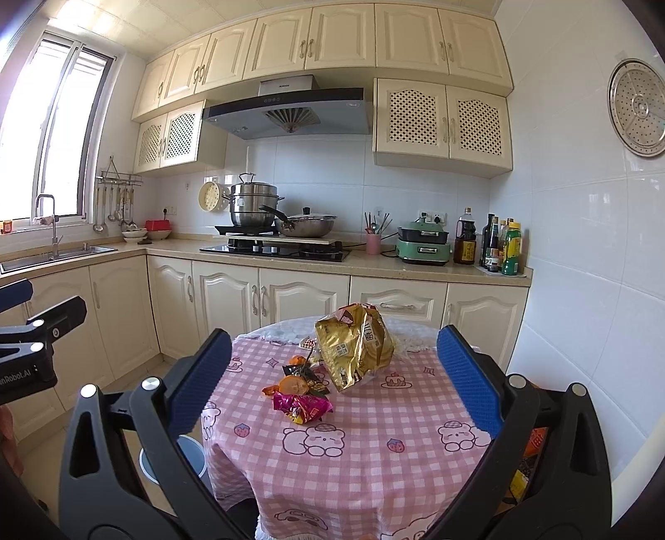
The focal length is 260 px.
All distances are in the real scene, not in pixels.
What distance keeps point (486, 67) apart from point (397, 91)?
54.8 centimetres

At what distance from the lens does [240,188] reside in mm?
1327

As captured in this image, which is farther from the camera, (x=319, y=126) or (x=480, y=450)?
(x=319, y=126)

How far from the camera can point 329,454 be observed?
0.245 metres

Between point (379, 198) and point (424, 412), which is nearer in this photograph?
point (424, 412)

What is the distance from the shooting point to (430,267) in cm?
108.8

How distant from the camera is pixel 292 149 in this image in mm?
1599

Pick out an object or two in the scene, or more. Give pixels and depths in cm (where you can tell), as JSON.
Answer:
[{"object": "orange wrapper", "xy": [293, 385], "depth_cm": 35.2}, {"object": "white tiled wall", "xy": [582, 291]}, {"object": "crumpled gold snack bag", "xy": [355, 353], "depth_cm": 38.5}, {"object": "magenta wrapper", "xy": [301, 405], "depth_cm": 30.4}, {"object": "pink checked cloth", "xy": [353, 449], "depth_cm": 25.5}]

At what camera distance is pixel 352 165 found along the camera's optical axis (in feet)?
5.062

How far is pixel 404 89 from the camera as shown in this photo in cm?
112.2

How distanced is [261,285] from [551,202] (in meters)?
1.318

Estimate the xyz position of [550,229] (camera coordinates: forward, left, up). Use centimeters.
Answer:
(76.6, -87.7, 10.9)

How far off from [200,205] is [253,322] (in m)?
1.090

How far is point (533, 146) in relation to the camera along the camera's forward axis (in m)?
0.840

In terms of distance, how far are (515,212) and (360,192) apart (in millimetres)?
920

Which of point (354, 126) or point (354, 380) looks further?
point (354, 126)

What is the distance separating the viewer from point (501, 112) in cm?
103.6

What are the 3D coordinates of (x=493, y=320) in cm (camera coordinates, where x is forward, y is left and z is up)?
(95.7, -70.3, -28.4)
